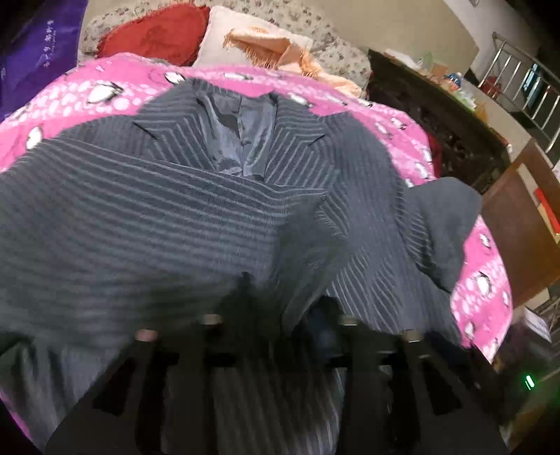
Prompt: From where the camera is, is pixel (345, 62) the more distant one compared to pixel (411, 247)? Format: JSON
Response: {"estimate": true}

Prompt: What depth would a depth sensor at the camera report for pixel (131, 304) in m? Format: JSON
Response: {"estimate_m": 0.095}

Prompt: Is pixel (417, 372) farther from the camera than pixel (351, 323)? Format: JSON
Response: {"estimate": false}

